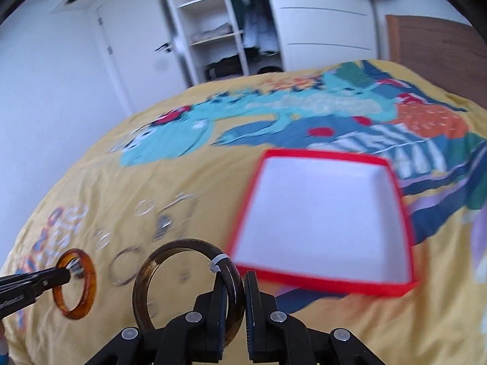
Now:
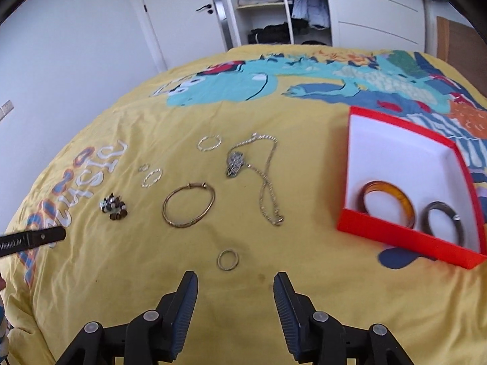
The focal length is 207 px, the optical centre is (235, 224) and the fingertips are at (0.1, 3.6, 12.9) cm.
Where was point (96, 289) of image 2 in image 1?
[69, 333]
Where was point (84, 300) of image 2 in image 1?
[61, 342]
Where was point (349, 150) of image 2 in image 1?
[250, 203]
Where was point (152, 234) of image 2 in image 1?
[103, 290]
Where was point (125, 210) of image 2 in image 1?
[85, 270]
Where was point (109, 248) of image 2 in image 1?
[75, 302]
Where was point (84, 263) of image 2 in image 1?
[60, 313]
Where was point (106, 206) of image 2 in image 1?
[72, 266]
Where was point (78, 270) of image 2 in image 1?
[56, 319]
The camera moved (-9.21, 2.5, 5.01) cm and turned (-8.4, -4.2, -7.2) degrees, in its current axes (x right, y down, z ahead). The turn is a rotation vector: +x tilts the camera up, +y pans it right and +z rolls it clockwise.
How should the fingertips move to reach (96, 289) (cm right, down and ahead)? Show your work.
Same point in image 1: (69, 333)
Lens distortion: too large to triangulate
Depth ~ 19.5 cm
Right of the camera ~ -16.4 cm
Down from the camera ~ 7.7 cm
Offset = (right, down, depth) - fingertips = (-16.4, 7.7, 19.5) - (0.1, 3.6, 12.9) = (-16.5, 4.1, 6.6) cm
Between the fingers? no
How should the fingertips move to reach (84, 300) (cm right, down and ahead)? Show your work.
Same point in image 1: (61, 342)
Lens distortion: too large to triangulate
Depth ~ 18.7 cm
Right of the camera ~ -18.2 cm
Down from the camera ~ 9.2 cm
Offset = (right, down, depth) - fingertips = (-18.2, 9.2, 18.7) - (0.1, 3.6, 12.9) = (-18.3, 5.6, 5.8) cm
Between the fingers? no
